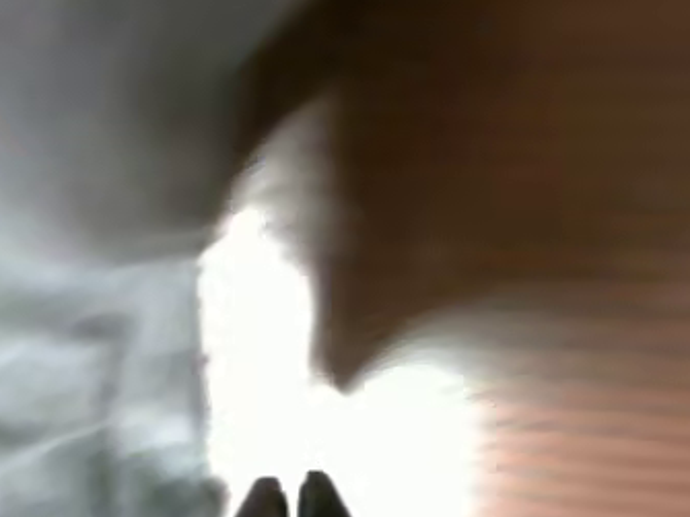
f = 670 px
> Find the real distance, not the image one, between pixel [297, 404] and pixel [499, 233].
The distance is about 0.04 m.
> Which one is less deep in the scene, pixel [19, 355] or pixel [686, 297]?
Pixel [686, 297] sits closer.
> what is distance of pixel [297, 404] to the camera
Estimated at 0.11 m.
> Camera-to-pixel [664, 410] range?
0.10 m, roughly.
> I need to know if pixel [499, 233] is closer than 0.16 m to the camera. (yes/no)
yes
